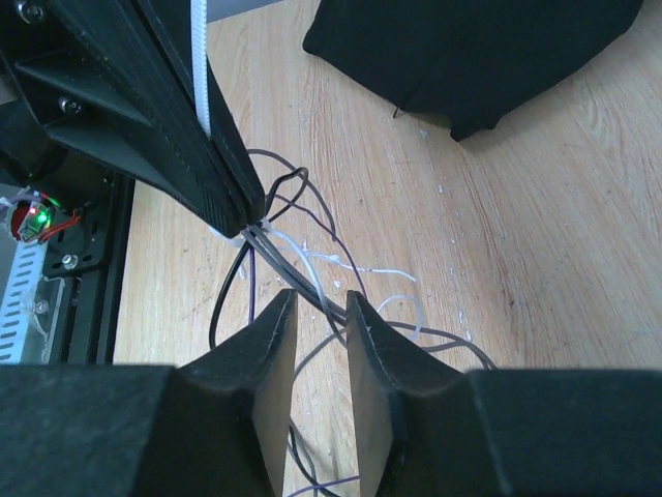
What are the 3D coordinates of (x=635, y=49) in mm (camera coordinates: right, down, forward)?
(285, -190, 380)

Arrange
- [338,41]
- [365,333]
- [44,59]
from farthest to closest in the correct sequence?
[338,41] > [44,59] > [365,333]

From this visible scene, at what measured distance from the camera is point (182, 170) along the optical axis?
115mm

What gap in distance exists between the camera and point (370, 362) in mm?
82

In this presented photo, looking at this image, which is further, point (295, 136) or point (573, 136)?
point (295, 136)

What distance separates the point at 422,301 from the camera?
318 mm

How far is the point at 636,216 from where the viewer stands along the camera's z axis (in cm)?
31.0

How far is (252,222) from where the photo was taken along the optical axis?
12.7cm

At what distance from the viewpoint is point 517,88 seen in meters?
0.351

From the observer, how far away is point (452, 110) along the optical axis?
1.192ft

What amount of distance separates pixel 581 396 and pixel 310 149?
399 millimetres

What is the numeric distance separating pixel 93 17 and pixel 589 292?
326 mm

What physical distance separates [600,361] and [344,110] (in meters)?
0.320

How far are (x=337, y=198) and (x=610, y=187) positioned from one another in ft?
0.745

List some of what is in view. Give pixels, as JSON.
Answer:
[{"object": "gathered strands", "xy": [293, 271]}]

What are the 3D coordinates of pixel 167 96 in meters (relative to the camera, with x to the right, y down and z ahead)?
(-0.044, -0.041, 0.106)

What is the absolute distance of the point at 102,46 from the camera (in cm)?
9.9

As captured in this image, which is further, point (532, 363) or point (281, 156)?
point (281, 156)
